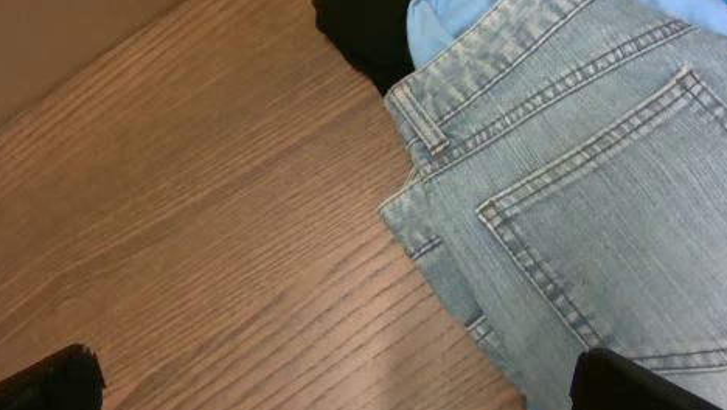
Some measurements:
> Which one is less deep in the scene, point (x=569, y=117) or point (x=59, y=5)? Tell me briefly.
point (x=569, y=117)
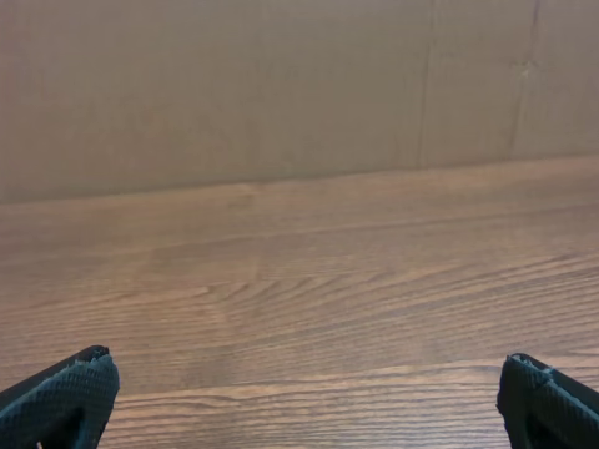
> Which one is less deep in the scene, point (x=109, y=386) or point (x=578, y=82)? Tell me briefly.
point (x=109, y=386)
